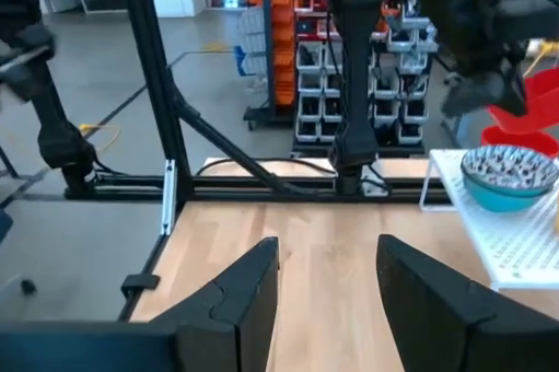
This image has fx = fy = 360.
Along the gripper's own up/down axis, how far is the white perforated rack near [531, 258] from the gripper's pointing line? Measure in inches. 7.2 inches down
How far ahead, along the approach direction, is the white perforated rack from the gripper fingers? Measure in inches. 11.4 inches
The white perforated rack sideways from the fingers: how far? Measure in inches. 11.5 inches right
